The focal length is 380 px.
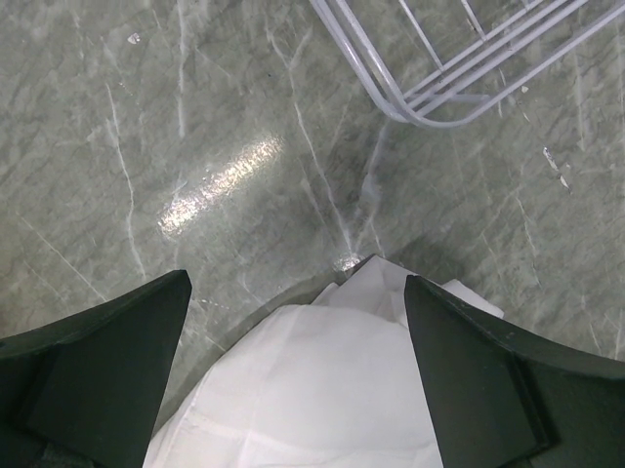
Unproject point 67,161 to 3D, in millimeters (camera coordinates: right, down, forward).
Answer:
(-164, -51, 255)

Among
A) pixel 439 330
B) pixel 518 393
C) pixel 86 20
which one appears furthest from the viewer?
pixel 86 20

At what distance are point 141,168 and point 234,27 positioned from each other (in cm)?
11.0

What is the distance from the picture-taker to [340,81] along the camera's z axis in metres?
0.249

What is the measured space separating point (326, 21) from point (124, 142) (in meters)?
0.154

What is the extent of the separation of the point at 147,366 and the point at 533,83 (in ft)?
0.915

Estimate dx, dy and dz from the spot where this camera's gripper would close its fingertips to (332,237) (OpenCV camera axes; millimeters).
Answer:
(21, -17, 119)

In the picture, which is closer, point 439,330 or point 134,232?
point 439,330

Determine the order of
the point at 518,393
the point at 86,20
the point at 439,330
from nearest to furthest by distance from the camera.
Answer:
the point at 518,393 < the point at 439,330 < the point at 86,20

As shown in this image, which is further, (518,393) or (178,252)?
(178,252)

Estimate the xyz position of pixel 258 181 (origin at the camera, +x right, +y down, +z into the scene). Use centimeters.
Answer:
(-3.6, -3.7, 26.0)

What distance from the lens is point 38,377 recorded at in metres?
0.069

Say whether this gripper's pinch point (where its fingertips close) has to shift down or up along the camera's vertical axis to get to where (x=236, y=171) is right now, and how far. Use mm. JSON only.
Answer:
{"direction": "up", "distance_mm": 62}

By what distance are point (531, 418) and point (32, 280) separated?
1.030ft

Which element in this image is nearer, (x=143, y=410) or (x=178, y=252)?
(x=143, y=410)

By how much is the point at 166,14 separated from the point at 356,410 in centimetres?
28.0

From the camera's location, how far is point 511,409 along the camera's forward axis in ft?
0.228

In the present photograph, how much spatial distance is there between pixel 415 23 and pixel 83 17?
0.691ft

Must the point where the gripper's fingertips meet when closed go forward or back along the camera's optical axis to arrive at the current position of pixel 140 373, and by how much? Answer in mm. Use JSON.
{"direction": "back", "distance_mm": 41}

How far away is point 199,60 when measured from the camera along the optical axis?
9.65 inches

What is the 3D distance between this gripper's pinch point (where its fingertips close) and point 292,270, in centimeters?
12.4

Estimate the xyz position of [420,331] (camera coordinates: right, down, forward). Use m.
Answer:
(0.037, 0.032, 0.128)

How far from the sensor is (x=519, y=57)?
249 millimetres

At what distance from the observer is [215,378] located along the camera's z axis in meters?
0.256

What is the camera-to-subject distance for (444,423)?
0.344ft

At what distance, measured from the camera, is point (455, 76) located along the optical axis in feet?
0.820

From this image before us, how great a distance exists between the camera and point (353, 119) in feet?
0.833
